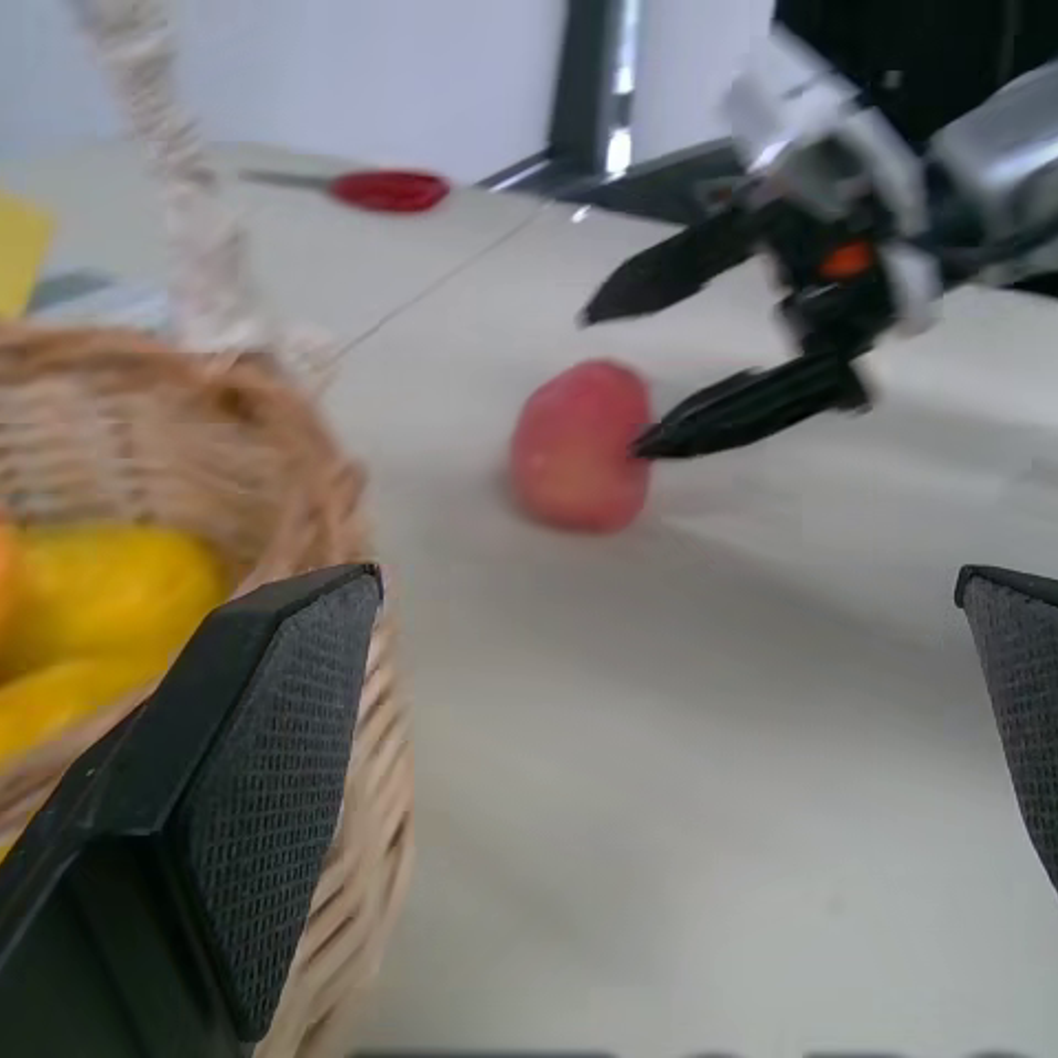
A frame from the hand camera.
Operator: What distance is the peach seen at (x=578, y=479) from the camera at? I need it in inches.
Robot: The estimated depth of the peach seen at (x=578, y=479) from the camera is 12.7 in.
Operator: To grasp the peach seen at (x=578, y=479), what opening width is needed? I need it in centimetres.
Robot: In reality, the peach seen at (x=578, y=479) is 4.4 cm wide.
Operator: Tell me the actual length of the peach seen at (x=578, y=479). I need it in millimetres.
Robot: The overall length of the peach seen at (x=578, y=479) works out to 64 mm.
